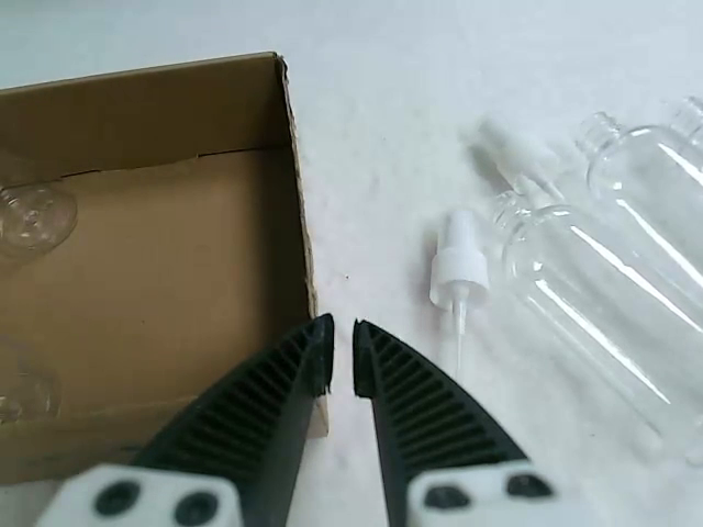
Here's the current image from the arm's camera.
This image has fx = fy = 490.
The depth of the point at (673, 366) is 200 millimeters.
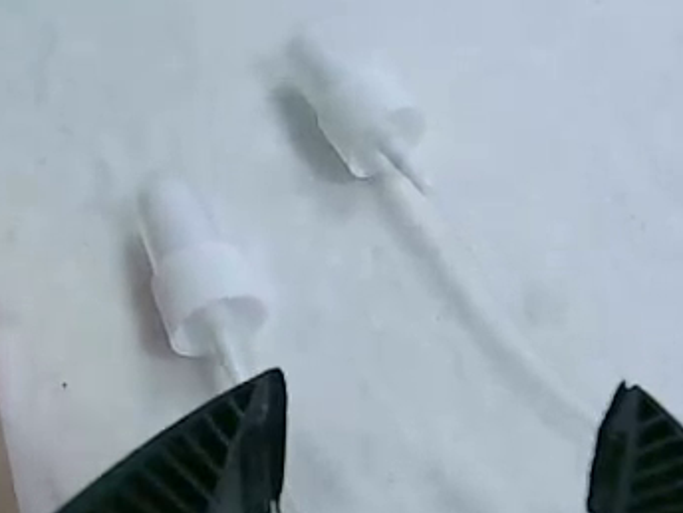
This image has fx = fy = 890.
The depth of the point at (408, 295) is 241 millimeters.
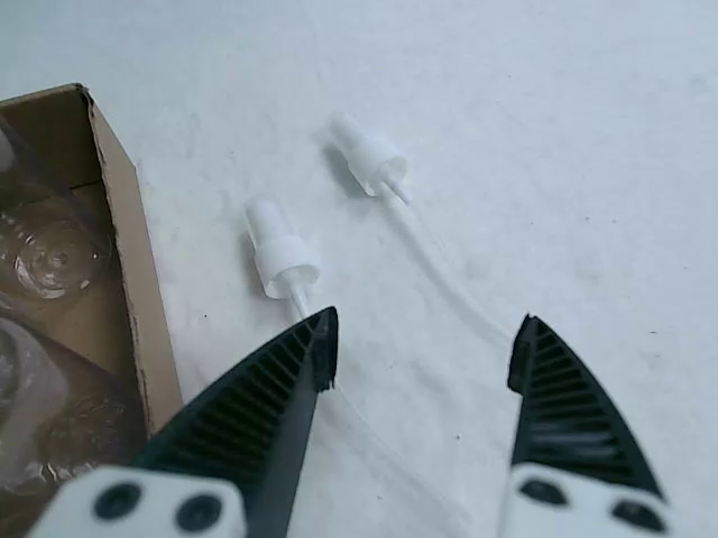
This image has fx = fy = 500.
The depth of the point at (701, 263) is 234 millimeters.
